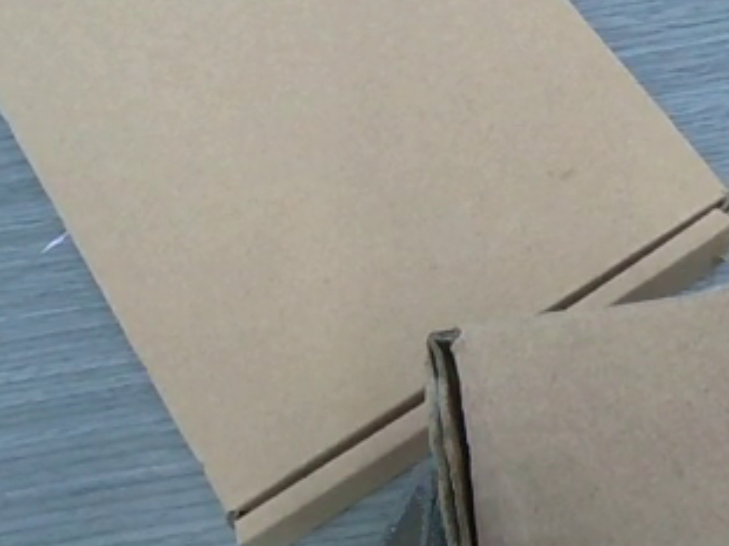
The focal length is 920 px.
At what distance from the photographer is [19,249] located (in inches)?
10.55

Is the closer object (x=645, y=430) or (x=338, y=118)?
(x=645, y=430)

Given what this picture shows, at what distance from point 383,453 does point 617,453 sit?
108 mm

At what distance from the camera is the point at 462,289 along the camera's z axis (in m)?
0.204

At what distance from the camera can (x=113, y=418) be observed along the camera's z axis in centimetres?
24.2

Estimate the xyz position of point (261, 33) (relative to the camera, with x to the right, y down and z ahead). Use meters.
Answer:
(-0.024, -0.058, 0.242)

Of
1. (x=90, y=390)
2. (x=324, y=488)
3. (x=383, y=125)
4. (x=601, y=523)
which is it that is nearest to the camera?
(x=601, y=523)

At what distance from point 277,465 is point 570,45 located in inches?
4.72

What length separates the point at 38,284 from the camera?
0.861 feet

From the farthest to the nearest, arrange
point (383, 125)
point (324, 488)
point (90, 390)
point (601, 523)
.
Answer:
point (90, 390)
point (383, 125)
point (324, 488)
point (601, 523)

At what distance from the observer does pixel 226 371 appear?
0.207m

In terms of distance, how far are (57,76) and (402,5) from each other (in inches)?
3.44

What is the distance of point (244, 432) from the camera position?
0.200 m

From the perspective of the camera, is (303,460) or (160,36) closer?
(303,460)

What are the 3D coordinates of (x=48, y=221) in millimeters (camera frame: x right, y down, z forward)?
(-85, -13, 270)

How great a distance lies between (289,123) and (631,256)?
0.287ft

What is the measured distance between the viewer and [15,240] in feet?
0.885

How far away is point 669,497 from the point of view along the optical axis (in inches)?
3.43

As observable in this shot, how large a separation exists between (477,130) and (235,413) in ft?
0.279

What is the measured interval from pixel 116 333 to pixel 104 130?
52mm

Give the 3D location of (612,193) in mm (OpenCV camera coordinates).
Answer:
(56, -18, 206)

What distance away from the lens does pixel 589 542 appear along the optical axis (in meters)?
0.087
